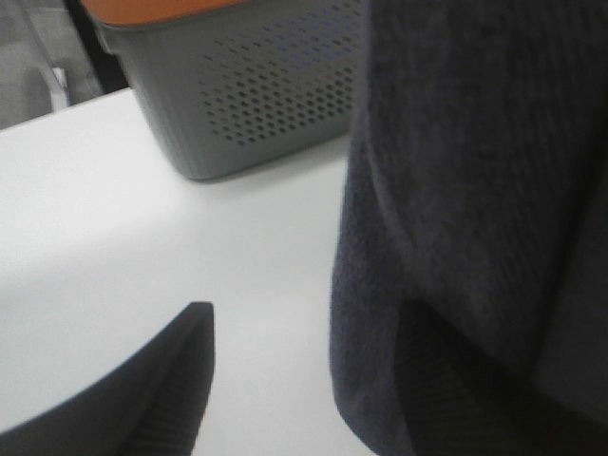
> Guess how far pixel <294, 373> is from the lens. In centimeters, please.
29.8
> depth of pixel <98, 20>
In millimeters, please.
321
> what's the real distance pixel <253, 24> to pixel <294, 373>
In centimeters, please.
23.1
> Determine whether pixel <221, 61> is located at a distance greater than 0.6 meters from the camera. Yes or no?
no
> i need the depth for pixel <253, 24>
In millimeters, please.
323
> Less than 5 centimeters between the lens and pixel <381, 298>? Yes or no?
no
